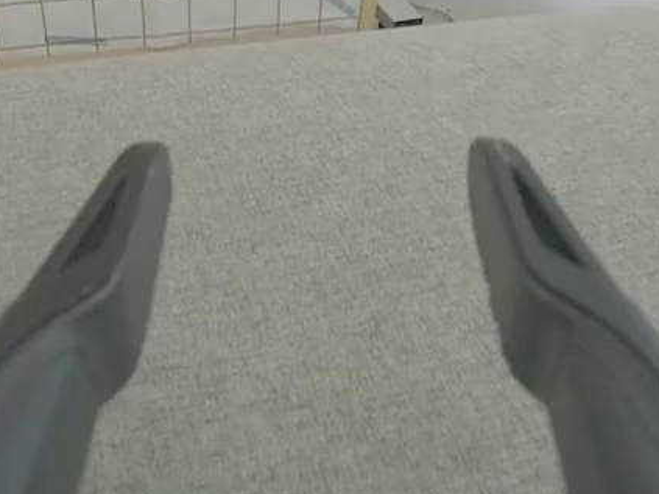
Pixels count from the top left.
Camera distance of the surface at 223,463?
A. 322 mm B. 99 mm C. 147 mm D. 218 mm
C

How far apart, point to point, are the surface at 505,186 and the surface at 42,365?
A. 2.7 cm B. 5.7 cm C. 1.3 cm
B

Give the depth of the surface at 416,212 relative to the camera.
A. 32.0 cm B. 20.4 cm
B

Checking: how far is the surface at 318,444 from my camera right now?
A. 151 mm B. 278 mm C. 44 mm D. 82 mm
A

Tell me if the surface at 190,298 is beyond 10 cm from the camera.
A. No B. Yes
B

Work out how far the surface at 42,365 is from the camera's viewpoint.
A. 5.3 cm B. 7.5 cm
B

